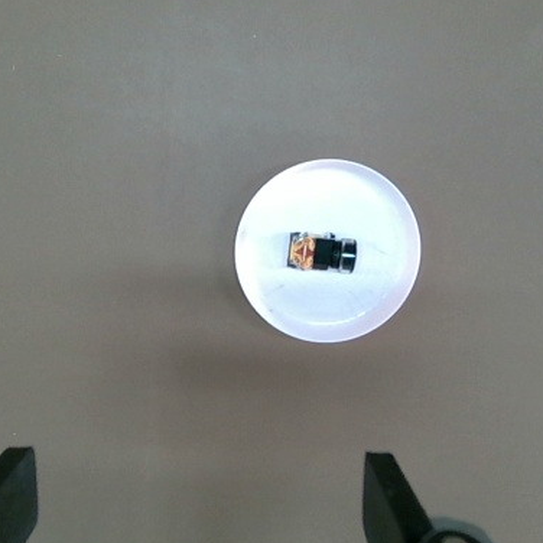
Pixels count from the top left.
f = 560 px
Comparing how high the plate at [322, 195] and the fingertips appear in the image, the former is higher.
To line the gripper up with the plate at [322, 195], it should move 9.6cm right and 8.0cm up.
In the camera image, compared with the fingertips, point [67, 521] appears lower.
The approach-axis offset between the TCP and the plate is 41.2cm.
